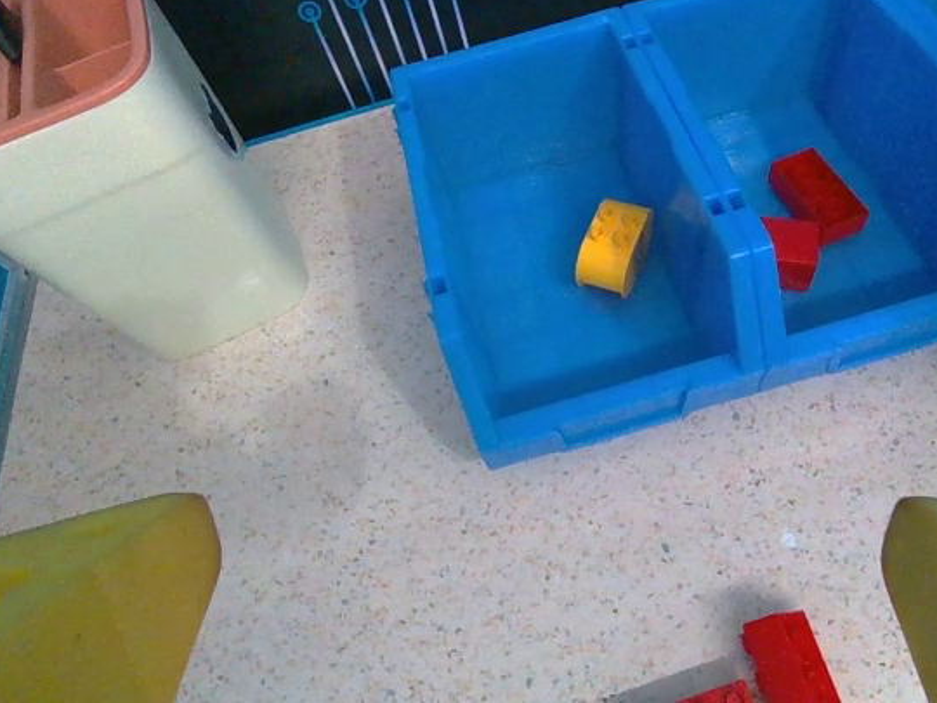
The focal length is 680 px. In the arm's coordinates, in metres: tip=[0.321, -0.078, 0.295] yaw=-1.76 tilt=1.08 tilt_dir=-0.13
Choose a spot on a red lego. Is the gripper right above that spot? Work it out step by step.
Red lego: at (804, 181)
Where the gripper would land: (609, 686)
Offset right in the image ≈ 0.144 m
Offset up in the image ≈ 0.290 m
Image right, in the arm's axes = (cos(yaw), sin(yaw)) = (cos(-1.76), sin(-1.76)) = (-0.188, -0.982)
Image up, in the arm's axes = (-sin(yaw), cos(yaw)) = (0.982, -0.188)
Move = offset right × image right + offset up × image up = 0.144 × (-0.188, -0.982) + 0.290 × (0.982, -0.188) = (0.258, -0.196) m
Target = tip + move = (0.321, -0.078) + (0.258, -0.196) = (0.579, -0.274) m
Distance to move = √(0.258² + (-0.196)²) = 0.324 m
Lined up (within 0.02 m)? 0.324 ≥ 0.02, so no
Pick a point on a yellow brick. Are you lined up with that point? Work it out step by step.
Yellow brick: at (618, 235)
Where the gripper would land: (609, 686)
Offset right in the image ≈ 0.018 m
Offset up in the image ≈ 0.239 m
Image right, in the arm's axes = (cos(yaw), sin(yaw)) = (cos(-1.76), sin(-1.76)) = (-0.188, -0.982)
Image up, in the arm's axes = (-sin(yaw), cos(yaw)) = (0.982, -0.188)
Move = offset right × image right + offset up × image up = 0.018 × (-0.188, -0.982) + 0.239 × (0.982, -0.188) = (0.231, -0.063) m
Target = tip + move = (0.321, -0.078) + (0.231, -0.063) = (0.552, -0.141) m
Distance to move = √(0.231² + (-0.063)²) = 0.239 m
Lined up (within 0.02 m)? 0.239 ≥ 0.02, so no
